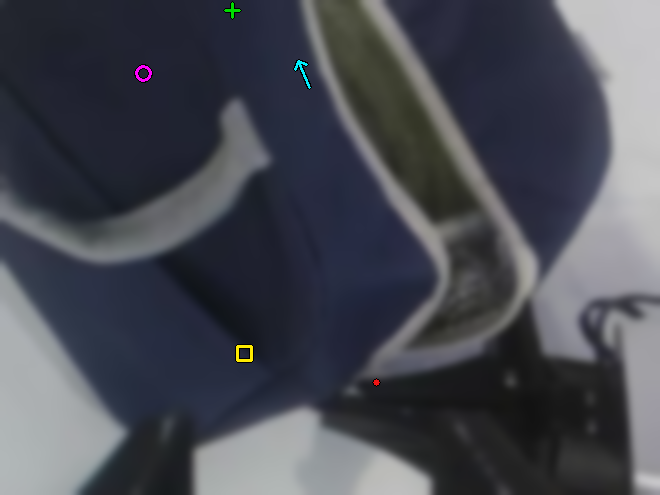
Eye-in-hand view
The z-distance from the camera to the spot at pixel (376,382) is 38.2 cm.
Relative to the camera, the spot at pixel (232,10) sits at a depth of 25.7 cm.
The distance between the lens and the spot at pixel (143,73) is 27.9 cm.
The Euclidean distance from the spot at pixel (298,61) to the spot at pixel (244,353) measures 10.7 cm.
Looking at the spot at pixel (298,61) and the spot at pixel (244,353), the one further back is the spot at pixel (244,353).
